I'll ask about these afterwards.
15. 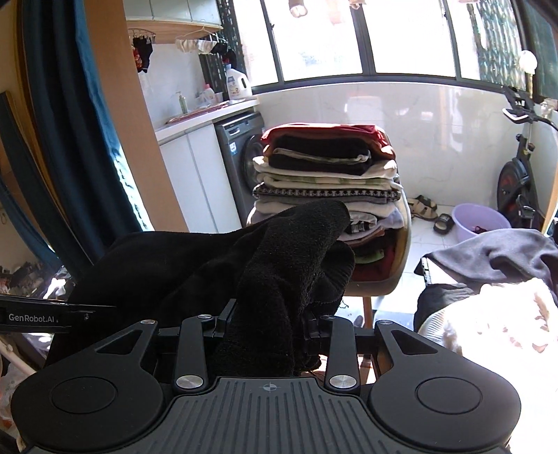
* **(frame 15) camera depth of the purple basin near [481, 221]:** 135 centimetres.
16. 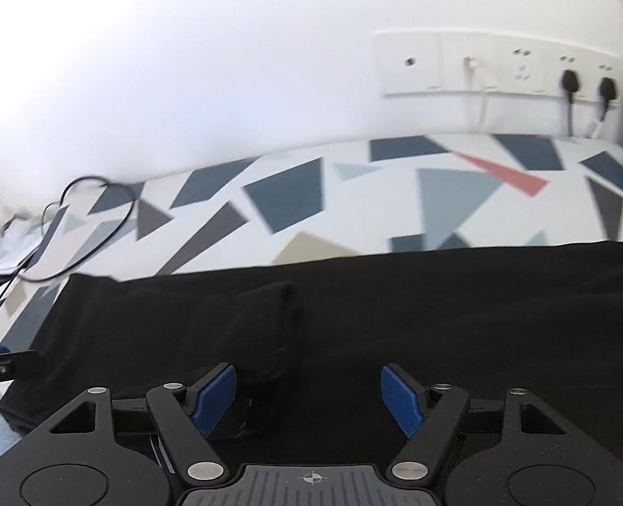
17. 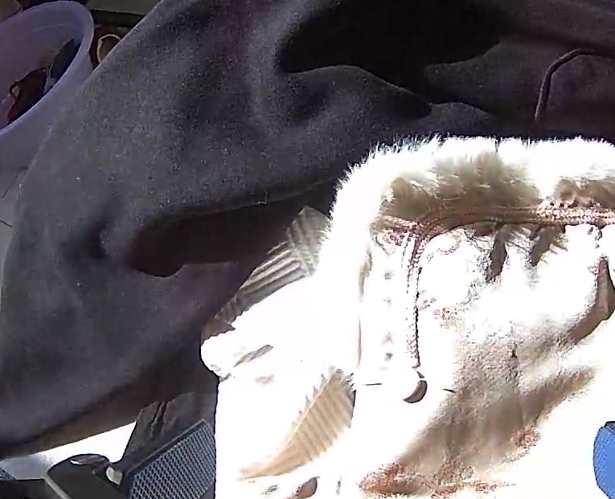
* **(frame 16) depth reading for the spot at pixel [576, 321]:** 20 centimetres.
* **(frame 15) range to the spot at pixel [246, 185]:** 177 centimetres.
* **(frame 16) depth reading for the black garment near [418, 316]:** 24 centimetres.
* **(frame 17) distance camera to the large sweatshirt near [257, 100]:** 34 centimetres.
